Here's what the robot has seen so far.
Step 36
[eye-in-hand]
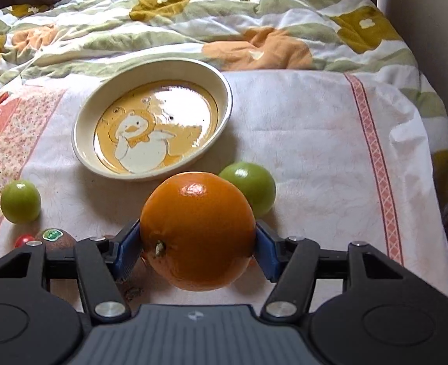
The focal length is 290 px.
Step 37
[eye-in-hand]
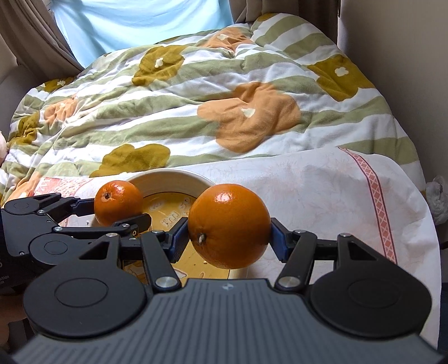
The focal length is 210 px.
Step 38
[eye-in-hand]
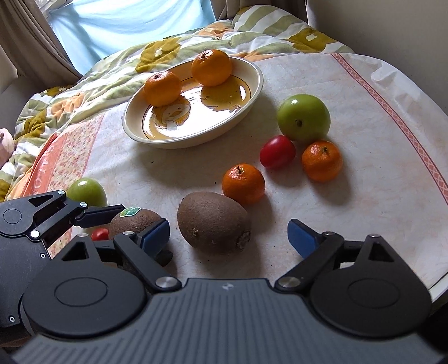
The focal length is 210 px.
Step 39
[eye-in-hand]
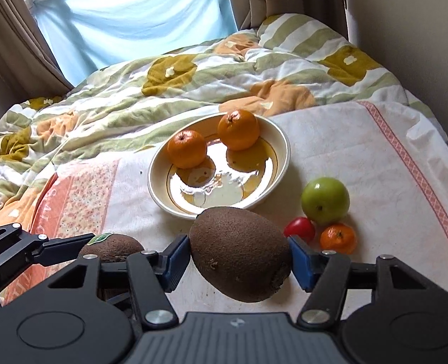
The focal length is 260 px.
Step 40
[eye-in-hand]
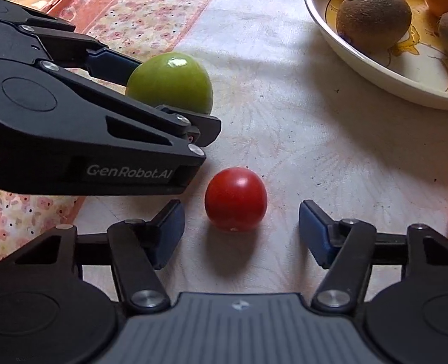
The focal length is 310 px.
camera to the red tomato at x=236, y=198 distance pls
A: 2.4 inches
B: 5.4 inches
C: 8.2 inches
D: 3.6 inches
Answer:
B: 5.4 inches
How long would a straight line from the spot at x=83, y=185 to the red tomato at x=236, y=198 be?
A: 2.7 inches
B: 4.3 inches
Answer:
A: 2.7 inches
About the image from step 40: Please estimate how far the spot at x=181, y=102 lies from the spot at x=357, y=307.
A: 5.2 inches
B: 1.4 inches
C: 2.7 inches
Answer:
A: 5.2 inches
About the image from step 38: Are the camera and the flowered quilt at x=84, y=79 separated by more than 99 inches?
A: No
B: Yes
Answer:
A: No
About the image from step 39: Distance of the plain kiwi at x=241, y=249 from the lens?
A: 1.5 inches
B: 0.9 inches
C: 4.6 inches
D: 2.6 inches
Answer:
C: 4.6 inches
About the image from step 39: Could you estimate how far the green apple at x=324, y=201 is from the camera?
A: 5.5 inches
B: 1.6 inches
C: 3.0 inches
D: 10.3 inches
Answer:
D: 10.3 inches
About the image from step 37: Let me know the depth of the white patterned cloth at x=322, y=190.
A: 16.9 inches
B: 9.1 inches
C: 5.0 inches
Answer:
B: 9.1 inches
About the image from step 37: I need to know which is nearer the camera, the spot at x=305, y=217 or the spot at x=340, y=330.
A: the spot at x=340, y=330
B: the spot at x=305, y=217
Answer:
A: the spot at x=340, y=330
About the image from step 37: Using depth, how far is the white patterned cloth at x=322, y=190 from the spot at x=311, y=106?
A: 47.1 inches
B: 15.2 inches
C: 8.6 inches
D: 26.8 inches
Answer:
B: 15.2 inches
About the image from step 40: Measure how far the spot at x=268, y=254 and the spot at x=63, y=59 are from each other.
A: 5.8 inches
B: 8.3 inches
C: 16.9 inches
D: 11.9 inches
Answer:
A: 5.8 inches
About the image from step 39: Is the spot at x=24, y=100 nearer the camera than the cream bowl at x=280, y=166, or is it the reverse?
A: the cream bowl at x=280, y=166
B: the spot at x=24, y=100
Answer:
A: the cream bowl at x=280, y=166
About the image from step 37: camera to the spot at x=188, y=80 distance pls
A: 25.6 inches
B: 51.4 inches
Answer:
A: 25.6 inches
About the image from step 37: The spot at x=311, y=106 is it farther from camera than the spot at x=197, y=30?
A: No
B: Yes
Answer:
A: No
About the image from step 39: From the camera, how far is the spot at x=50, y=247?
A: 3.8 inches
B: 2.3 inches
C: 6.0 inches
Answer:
C: 6.0 inches
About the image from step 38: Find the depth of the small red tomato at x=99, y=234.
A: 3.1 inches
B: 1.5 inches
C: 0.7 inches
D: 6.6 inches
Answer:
D: 6.6 inches
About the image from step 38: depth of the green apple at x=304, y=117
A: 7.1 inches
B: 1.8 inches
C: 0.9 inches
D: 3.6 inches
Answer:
A: 7.1 inches
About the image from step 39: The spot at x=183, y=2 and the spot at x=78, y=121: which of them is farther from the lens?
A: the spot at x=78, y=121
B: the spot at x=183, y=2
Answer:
B: the spot at x=183, y=2
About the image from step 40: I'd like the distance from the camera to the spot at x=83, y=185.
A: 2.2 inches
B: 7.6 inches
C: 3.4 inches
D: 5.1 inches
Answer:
C: 3.4 inches
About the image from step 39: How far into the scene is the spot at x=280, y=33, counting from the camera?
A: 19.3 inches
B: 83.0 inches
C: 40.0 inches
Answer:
C: 40.0 inches
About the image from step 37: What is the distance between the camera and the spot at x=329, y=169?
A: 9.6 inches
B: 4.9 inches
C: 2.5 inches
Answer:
A: 9.6 inches
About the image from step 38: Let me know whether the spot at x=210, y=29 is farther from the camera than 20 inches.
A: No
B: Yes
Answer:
B: Yes
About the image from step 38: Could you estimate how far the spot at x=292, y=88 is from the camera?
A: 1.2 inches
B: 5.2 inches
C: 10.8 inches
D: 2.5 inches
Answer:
C: 10.8 inches
